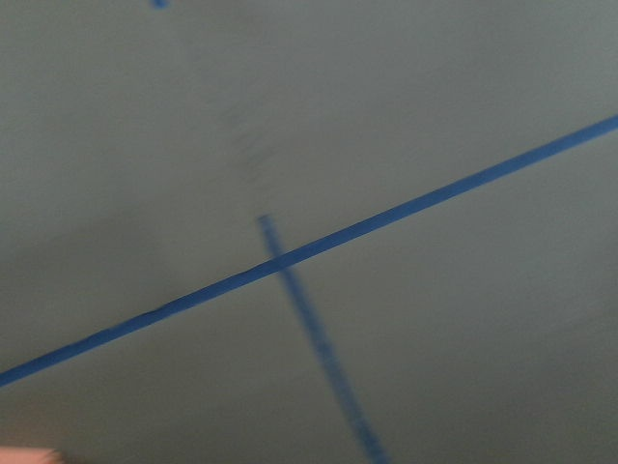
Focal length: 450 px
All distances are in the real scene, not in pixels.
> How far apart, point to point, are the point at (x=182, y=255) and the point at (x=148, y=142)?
roughly 85 mm
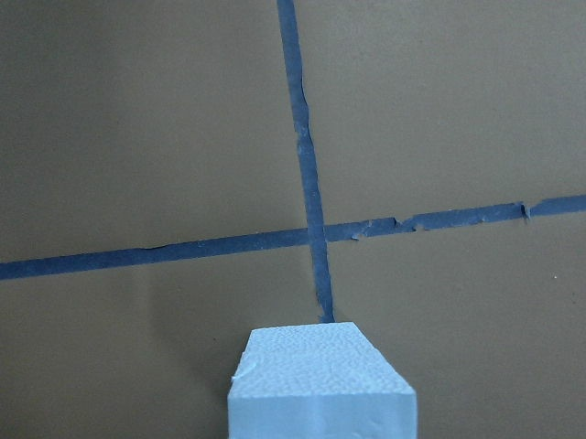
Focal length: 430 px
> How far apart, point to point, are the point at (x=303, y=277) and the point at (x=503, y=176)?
roughly 133 mm
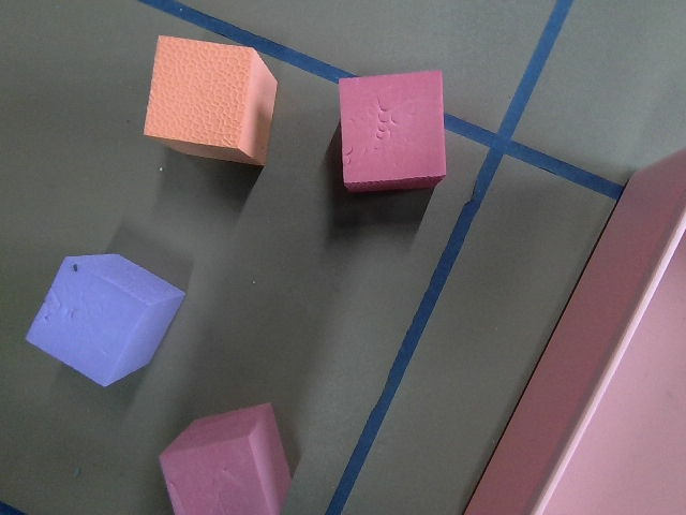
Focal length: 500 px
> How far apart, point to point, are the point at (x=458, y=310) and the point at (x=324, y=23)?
roughly 220 mm
